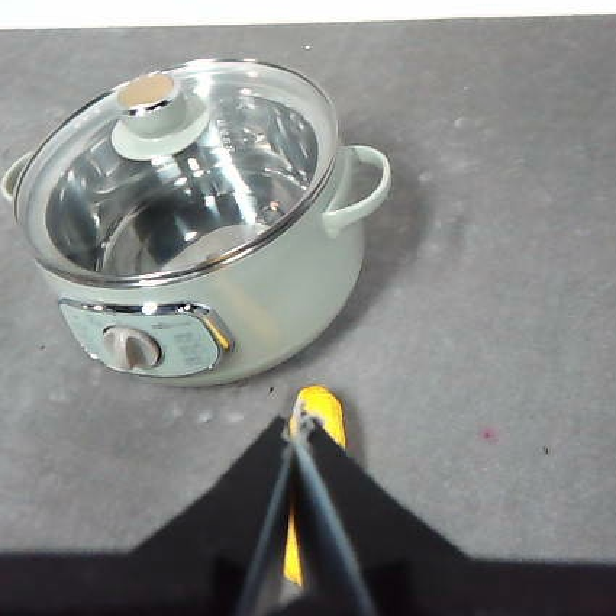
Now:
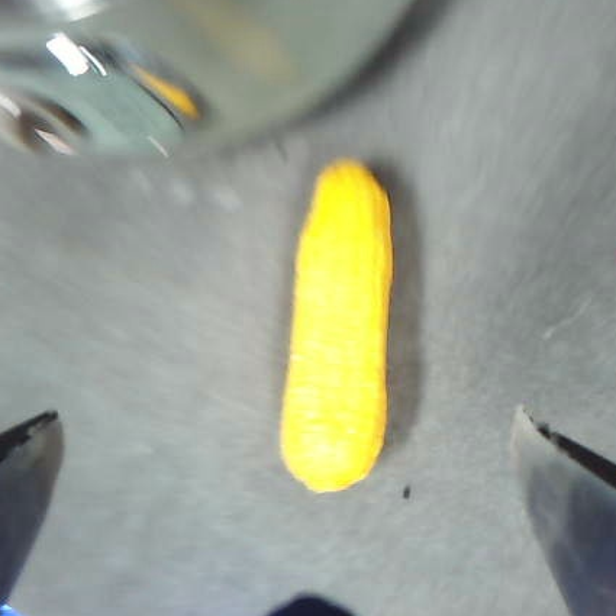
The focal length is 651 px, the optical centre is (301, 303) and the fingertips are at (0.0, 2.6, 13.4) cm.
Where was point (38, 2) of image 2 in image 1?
[147, 279]
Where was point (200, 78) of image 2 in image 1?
[233, 326]
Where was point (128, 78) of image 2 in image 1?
[197, 320]
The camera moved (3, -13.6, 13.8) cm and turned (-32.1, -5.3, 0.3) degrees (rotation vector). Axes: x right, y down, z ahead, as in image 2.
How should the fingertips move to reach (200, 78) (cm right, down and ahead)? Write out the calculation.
In image 1: (233, 326)
Lens distortion: small
Corrected for the turn = (233, 326) rotated by (32.1, 5.3, -0.3) degrees = (288, -73)
Disparity in y = -73 - 78 = -151 px
Pixels from centre = -73 - 303 = -376 px
Depth = (focal length * move down - pixels from centre * move ahead) / disparity = (651 * (-13.6) - (-376) * 13.8) / (-151) = (-8853.6 - (-5188.8)) / (-151) = -3664.8 / (-151) = 24.3 cm
Right of the camera = (x - centre x) * depth / focal length = (200 - 301) * 24.3 / 651 = -3.8 cm
Down from the camera = (y - centre y) * depth / focal length = (78 - 303) * 24.3 / 651 = -8.4 cm
From the fingertips = (right, down, depth) - fingertips = (-3.8, -8.4, 24.3) - (0.0, 2.6, 13.4) = (-3.8, -11.0, 10.9) cm
Is that point where the fingertips would close? no
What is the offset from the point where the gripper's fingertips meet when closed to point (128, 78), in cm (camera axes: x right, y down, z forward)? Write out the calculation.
In image 1: (197, 320)
Lens distortion: small
Corrected for the turn = (197, 320) rotated by (32.1, 5.3, -0.3) degrees = (247, -80)
Disparity in y = -80 - 78 = -158 px
Pixels from centre = -80 - 303 = -383 px
Depth = (focal length * move down - pixels from centre * move ahead) / disparity = (651 * (-13.6) - (-383) * 13.8) / (-158) = (-8853.6 - (-5285.4)) / (-158) = -3568.2 / (-158) = 22.6 cm
Right of the camera = (x - centre x) * depth / focal length = (128 - 301) * 22.6 / 651 = -6.0 cm
Down from the camera = (y - centre y) * depth / focal length = (78 - 303) * 22.6 / 651 = -7.8 cm
From the fingertips = (right, down, depth) - fingertips = (-6.0, -7.8, 22.6) - (0.0, 2.6, 13.4) = (-6.0, -10.4, 9.2) cm
Is that point where the fingertips would close? no
